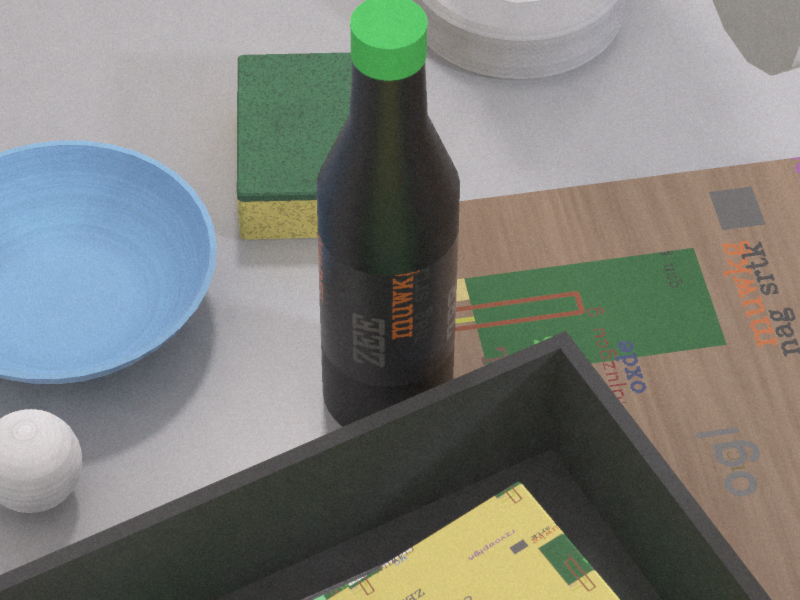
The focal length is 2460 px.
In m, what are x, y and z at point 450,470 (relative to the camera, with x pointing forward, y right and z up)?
(1.075, 0.022, -0.075)

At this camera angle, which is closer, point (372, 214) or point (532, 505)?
point (532, 505)

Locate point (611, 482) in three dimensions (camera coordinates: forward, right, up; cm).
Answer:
(105.5, 9.1, -7.8)

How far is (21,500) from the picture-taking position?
3.481ft

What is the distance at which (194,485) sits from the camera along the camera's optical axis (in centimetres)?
109.7

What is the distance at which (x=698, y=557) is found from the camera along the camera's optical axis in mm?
1000

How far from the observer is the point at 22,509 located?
3.503 feet

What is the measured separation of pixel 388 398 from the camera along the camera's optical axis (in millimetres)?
1087

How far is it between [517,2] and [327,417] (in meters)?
0.258

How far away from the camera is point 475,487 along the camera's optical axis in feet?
3.580

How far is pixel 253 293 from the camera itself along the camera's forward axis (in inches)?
46.03

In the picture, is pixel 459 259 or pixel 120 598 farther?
pixel 459 259

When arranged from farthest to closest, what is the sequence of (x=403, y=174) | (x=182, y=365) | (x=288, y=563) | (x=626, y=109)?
(x=626, y=109) > (x=182, y=365) > (x=288, y=563) > (x=403, y=174)

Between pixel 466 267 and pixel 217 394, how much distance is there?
0.139m

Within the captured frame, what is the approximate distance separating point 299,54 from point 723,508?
0.320 metres

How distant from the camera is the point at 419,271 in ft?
3.366

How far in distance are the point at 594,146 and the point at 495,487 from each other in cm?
22.1

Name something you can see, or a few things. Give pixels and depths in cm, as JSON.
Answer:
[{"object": "bowl", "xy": [95, 259], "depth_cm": 117.7}, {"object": "ball", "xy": [37, 461], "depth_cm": 105.5}]
